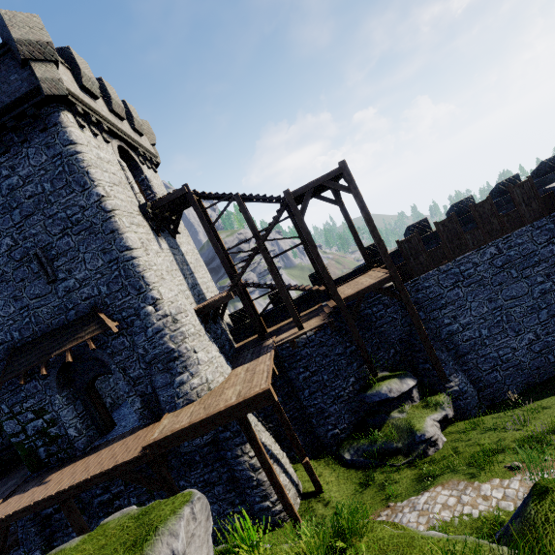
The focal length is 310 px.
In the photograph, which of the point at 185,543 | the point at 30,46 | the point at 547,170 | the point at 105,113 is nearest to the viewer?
the point at 185,543

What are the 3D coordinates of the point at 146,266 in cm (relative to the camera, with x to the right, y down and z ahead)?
(-579, -45, 1348)

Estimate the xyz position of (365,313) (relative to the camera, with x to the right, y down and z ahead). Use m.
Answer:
(4.69, 1.95, 16.78)

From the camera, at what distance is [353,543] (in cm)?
494

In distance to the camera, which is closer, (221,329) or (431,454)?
(431,454)

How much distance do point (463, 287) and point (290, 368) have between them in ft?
32.8

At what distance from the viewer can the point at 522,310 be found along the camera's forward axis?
54.5 feet

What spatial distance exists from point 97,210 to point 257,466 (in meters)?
12.6

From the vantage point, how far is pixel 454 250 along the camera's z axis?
16.4 meters

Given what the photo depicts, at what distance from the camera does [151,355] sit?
13.3 meters

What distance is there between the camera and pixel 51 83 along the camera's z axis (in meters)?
12.3

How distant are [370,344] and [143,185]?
1642 centimetres

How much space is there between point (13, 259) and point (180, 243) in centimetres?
847

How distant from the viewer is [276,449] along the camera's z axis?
13422 mm

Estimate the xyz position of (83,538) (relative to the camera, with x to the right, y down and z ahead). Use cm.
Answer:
(-295, 397, 452)

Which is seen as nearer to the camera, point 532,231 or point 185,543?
point 185,543

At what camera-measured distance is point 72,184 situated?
42.6ft

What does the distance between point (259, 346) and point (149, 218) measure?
8.87 m

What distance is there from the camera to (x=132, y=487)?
13.5 meters

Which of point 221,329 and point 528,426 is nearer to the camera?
point 528,426

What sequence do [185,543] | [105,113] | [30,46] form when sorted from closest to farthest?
1. [185,543]
2. [30,46]
3. [105,113]

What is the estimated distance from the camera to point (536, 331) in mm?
16681

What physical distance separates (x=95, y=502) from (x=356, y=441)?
12255 millimetres
